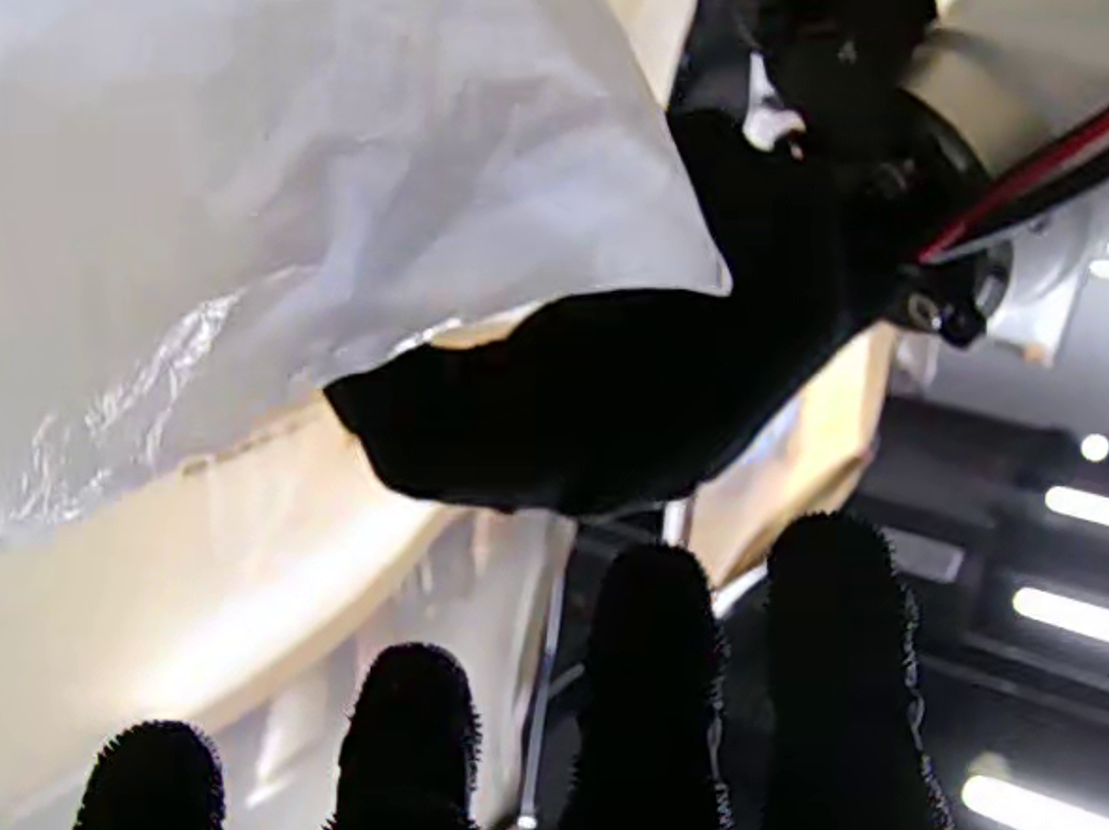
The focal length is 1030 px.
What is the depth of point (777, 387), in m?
0.221
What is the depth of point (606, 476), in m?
0.218
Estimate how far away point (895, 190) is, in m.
0.244
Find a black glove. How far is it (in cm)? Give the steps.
Pixel: (576, 417)
Endpoints: (434, 498), (832, 190)
Size in the image = √((832 - 434)² + (498 - 190)²) = 503 px
Actual size ≈ 10.9 cm
Depth = focal length · actual size / size in the image = 1030 · 10.9 / 503 = 22.3 cm
